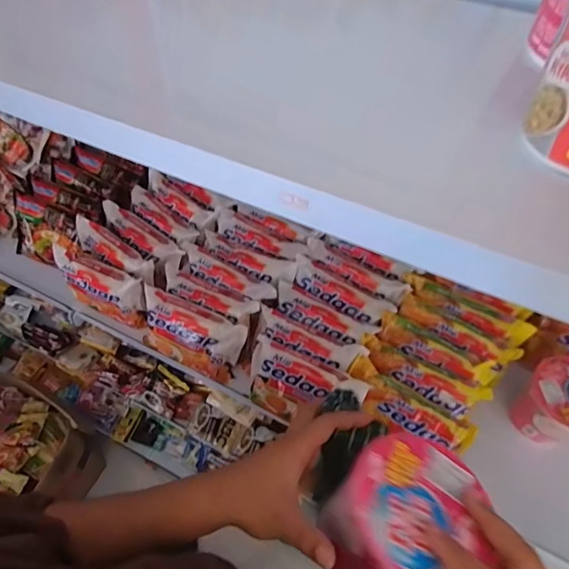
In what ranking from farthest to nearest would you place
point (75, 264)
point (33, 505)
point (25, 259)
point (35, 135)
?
point (25, 259) → point (35, 135) → point (75, 264) → point (33, 505)

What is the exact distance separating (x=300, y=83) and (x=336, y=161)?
14.5cm

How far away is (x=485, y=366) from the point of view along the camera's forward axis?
573mm

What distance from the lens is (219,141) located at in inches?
29.31

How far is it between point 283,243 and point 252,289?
9.3cm

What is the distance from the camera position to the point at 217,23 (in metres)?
0.607

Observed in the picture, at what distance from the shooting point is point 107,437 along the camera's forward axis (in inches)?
50.90

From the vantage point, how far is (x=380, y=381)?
55.0cm

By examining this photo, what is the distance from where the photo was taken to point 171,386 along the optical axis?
37.50 inches

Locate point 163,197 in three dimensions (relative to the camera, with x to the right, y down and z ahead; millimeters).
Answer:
(-192, -136, 700)

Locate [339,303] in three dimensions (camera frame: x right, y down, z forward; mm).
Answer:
(71, 27, 620)

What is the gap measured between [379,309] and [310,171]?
0.318 meters

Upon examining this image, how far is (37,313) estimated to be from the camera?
1.055 m

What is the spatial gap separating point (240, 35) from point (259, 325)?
0.396 m

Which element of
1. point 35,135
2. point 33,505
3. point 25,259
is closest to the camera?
point 33,505

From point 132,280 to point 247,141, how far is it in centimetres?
31.5

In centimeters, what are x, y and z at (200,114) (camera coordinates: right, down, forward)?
(-13.2, -26.1, 70.0)

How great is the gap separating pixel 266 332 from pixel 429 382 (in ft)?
0.676

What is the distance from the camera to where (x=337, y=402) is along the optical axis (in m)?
0.414

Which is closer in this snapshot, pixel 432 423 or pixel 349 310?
pixel 432 423

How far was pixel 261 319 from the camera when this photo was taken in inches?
23.88

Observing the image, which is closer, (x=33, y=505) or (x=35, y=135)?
(x=33, y=505)

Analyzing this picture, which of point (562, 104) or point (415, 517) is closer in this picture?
point (562, 104)
